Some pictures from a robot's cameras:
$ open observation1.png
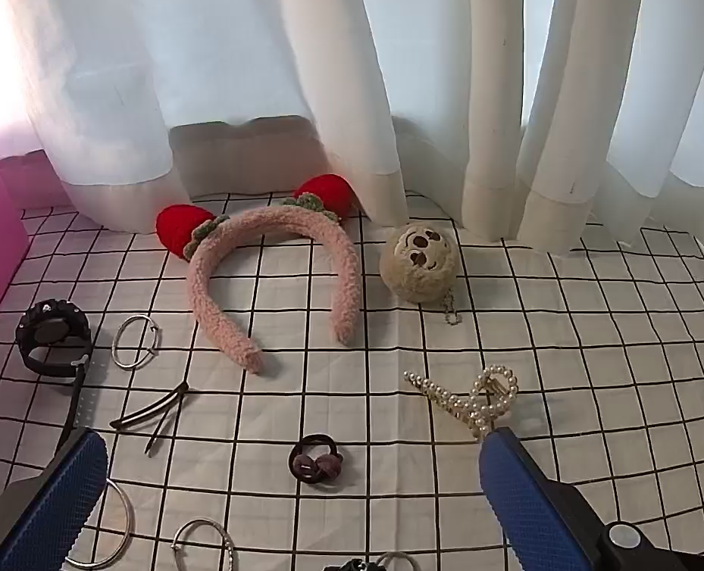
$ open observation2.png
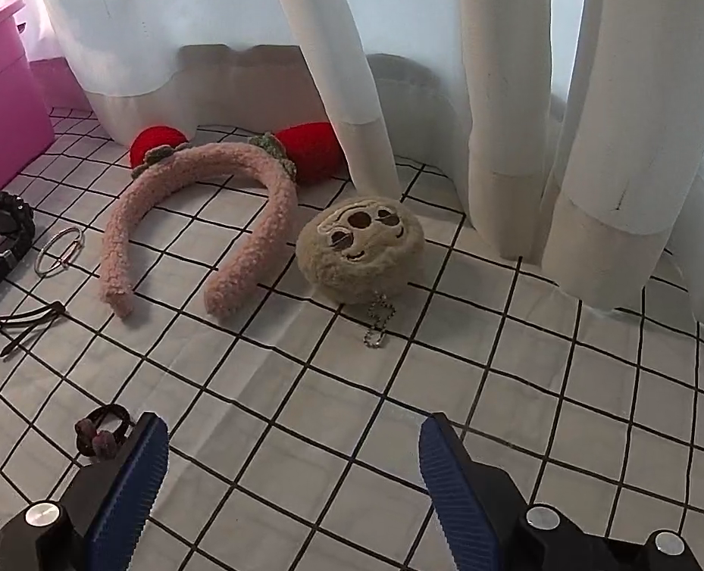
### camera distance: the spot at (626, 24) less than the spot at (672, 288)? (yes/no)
Yes

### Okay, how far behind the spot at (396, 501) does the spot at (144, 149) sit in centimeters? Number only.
14.7

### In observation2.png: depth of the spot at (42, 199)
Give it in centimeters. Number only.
38.4

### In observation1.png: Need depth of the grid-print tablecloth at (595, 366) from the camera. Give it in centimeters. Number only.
35.4

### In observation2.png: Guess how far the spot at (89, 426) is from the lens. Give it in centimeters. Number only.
22.0

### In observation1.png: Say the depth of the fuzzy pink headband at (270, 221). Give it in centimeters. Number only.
42.2

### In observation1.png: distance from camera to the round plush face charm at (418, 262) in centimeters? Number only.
37.4

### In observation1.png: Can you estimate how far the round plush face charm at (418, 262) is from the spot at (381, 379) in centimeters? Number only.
9.9

